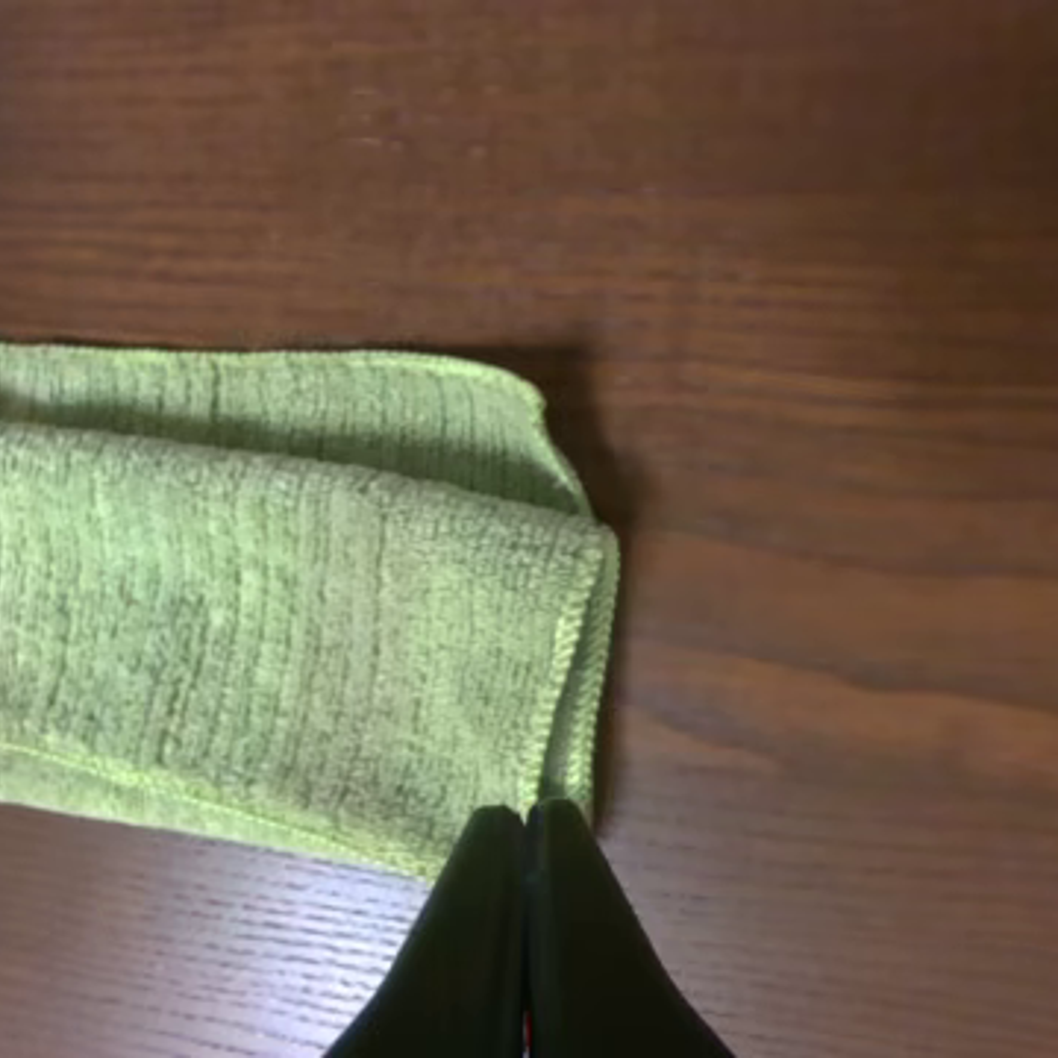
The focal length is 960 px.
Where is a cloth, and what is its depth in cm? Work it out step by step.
Location: (157, 589)
Opposite edges: (60, 808), (113, 350)
Size in the image = √((113 - 60)² + (808 - 350)²) = 461 px
Actual size ≈ 11.8 cm
Distance from the camera = focal length · actual size / size in the image = 960 · 11.8 / 461 = 24.6 cm
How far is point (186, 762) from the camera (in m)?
0.225
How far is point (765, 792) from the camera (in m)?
0.214
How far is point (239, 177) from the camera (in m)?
0.239
